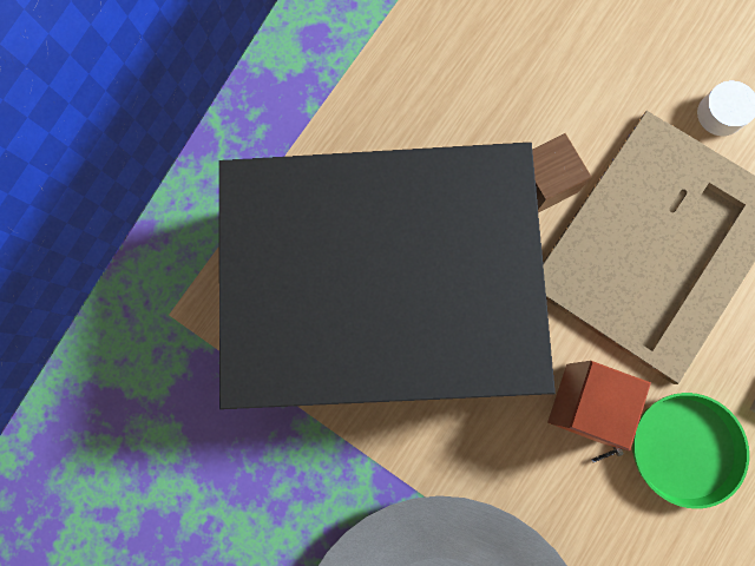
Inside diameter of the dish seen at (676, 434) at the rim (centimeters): 6.7
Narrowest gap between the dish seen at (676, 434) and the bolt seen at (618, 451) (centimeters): 0.6
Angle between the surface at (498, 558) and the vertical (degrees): 69
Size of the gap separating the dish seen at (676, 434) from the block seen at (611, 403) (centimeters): 1.5
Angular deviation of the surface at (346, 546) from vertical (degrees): 77
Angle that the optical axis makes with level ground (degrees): 80
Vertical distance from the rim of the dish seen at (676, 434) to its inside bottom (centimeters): 1.0
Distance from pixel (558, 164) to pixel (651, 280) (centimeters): 10.2
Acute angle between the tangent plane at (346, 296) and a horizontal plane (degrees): 0
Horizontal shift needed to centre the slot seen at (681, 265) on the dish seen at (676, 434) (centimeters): 11.8
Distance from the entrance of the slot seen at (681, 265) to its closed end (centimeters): 0.7
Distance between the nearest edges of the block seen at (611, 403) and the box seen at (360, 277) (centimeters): 2.0
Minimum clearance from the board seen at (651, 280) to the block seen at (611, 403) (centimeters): 2.0
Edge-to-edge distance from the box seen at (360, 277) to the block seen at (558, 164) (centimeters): 0.8
